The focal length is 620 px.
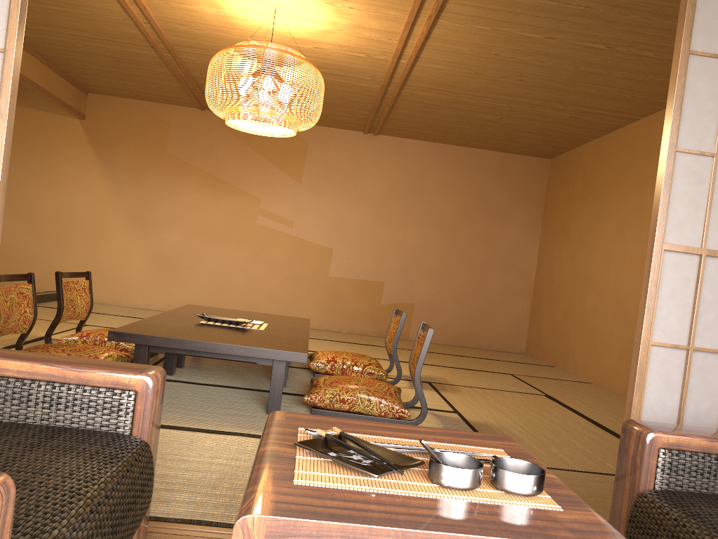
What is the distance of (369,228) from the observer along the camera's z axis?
7751 millimetres

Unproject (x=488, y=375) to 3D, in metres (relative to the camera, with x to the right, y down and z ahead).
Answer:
(1.18, 0.85, 5.69)

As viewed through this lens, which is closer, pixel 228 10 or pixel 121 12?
pixel 228 10

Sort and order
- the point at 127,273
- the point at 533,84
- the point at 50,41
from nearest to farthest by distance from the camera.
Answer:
1. the point at 533,84
2. the point at 50,41
3. the point at 127,273

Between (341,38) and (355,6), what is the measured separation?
0.61 metres

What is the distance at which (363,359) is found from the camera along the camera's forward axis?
4.58 meters

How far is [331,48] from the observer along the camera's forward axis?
488cm

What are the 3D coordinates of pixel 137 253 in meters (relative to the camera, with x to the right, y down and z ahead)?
(-2.69, -0.35, 7.56)

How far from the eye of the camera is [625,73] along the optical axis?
4.61 meters

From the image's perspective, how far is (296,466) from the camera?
961 mm

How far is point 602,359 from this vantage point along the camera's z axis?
586 cm

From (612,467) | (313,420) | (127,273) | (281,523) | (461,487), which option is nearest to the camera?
(281,523)

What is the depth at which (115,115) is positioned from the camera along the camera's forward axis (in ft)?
24.6

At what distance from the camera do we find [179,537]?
1758mm

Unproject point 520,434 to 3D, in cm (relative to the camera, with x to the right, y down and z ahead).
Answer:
(91, 86, 351)

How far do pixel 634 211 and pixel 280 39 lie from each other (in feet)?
11.3

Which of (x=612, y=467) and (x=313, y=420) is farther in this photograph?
(x=612, y=467)

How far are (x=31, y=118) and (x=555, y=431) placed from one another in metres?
6.90

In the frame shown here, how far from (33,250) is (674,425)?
7.59 meters

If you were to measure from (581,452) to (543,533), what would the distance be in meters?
2.70

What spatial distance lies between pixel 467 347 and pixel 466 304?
0.55 metres

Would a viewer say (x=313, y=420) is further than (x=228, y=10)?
No

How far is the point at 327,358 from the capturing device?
176 inches
